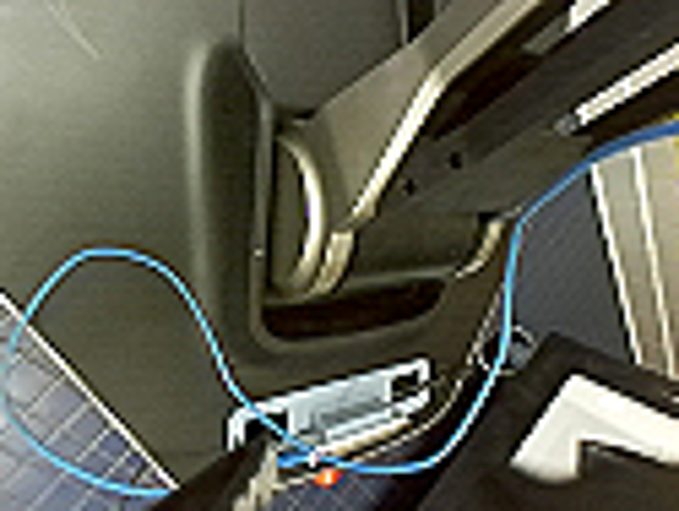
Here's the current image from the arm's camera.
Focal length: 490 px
From where the camera is, is point (621, 274) the more distant one compared to point (263, 100)?
=> Yes.
Kindly provide the distance between point (567, 334) and point (621, 274).
=> 278 millimetres.
How much further away from here is point (605, 247) than point (366, 301)?
=> 944 millimetres.
How far does the camera sit from point (95, 171)?
=> 301 millimetres.
How much further from the lens than point (181, 84) is point (567, 334)?
=> 1088 millimetres.
Estimate how far point (263, 100) lies from point (95, 171) in the physical scene.
=> 115 millimetres.
How much is the distance from point (605, 247) to point (181, 84)?
=> 1398 millimetres.
